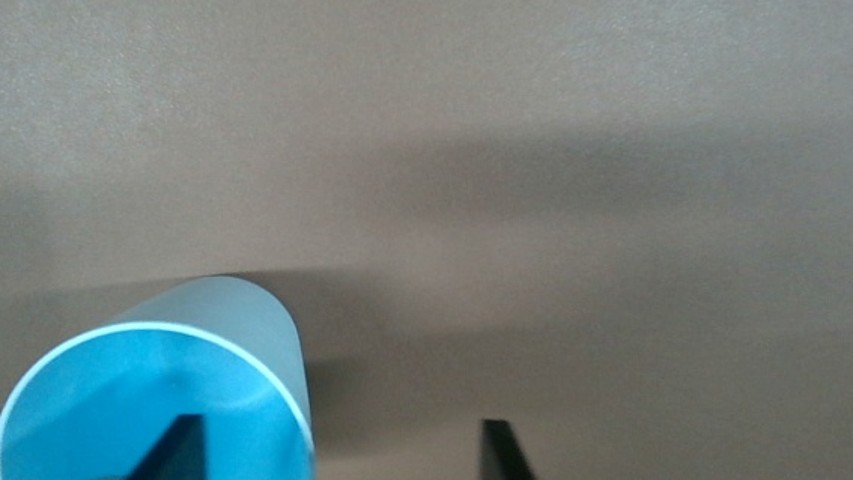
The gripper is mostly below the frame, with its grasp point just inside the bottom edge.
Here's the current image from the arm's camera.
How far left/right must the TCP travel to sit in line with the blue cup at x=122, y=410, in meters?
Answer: Left by 0.075 meters
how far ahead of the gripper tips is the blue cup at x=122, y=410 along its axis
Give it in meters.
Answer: 0.030 meters
